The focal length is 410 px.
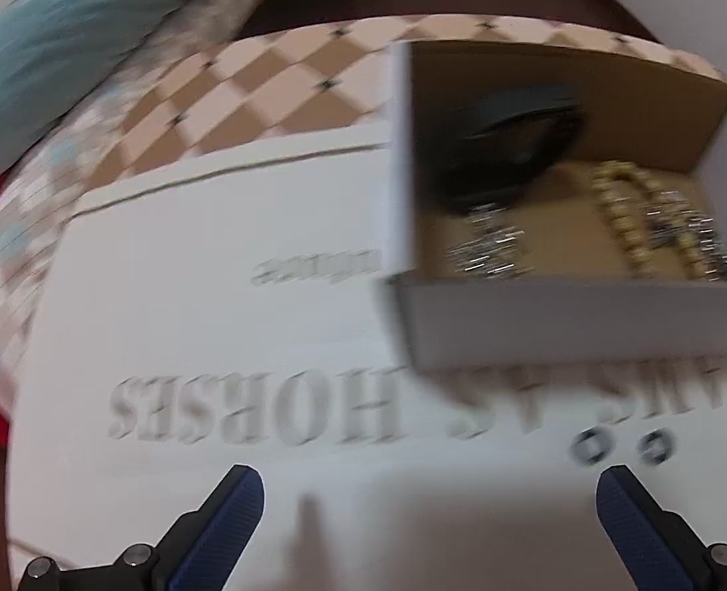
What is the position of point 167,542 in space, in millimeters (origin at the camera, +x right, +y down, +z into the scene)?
(-46, 51, 70)

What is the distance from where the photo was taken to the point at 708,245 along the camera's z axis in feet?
0.502

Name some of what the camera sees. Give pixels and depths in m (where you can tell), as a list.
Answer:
- teal blanket (27, 64)
- white cardboard box (591, 323): 0.108 m
- black band (510, 143)
- beaded bracelet (637, 224)

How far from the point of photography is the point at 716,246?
0.152 m

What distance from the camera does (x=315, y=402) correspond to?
0.508ft

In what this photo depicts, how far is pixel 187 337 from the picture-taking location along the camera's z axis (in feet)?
0.591

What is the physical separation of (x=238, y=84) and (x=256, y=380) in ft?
0.778

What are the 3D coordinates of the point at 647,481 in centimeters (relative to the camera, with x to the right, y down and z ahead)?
(10.7, 6.9, 11.6)

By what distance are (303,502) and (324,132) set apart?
0.195 meters

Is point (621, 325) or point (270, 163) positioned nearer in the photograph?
point (621, 325)

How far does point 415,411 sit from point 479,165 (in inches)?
4.07

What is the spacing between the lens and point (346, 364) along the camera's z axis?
160mm

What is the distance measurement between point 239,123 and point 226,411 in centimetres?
19.0

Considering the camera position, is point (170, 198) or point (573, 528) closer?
point (573, 528)

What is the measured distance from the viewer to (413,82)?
16.0cm

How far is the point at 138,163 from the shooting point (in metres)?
0.258

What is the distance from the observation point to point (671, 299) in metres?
0.089
